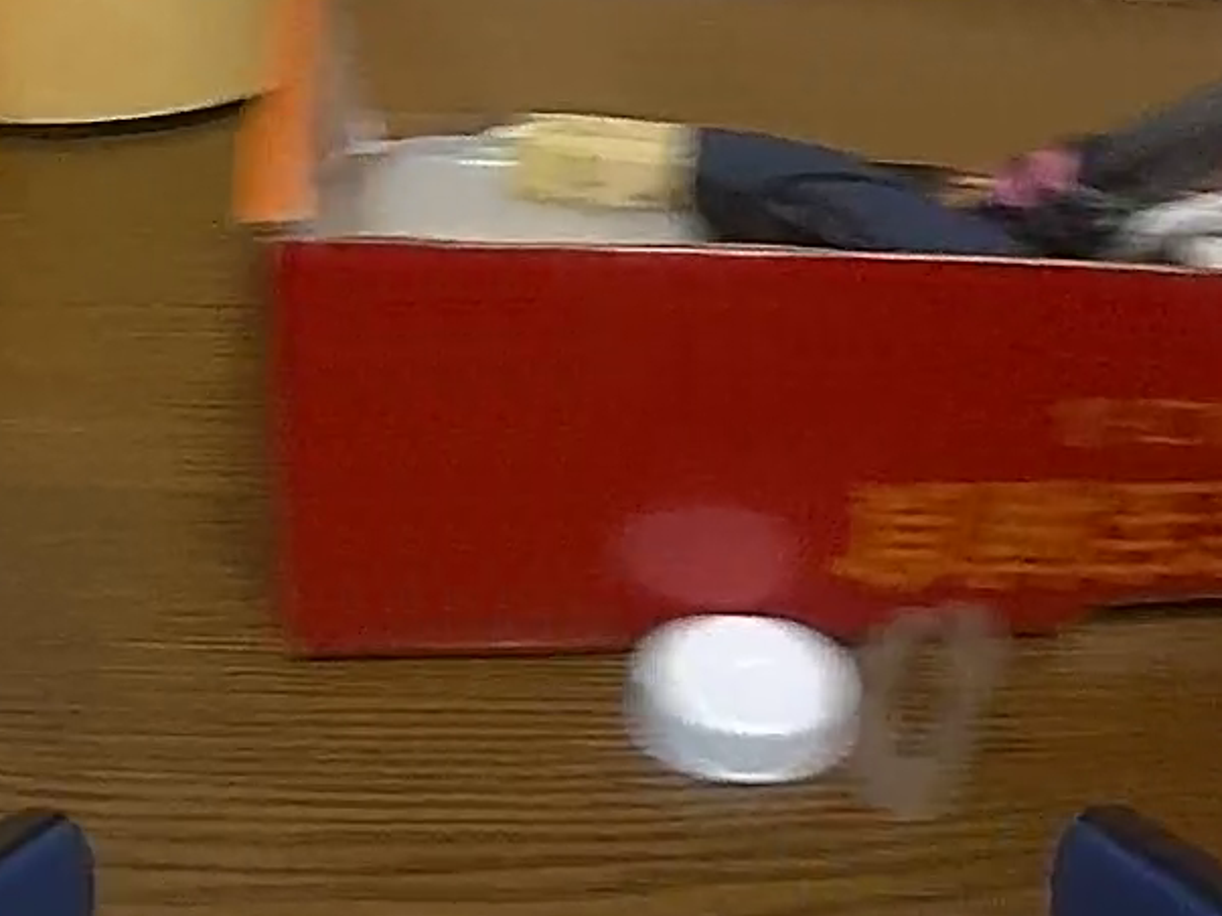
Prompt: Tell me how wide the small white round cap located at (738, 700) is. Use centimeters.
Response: About 3.4cm

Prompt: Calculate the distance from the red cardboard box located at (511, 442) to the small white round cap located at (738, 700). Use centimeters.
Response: About 5.0cm

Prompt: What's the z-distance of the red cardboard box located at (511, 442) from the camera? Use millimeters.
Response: About 214mm

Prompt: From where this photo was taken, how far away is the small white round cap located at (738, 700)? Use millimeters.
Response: About 217mm

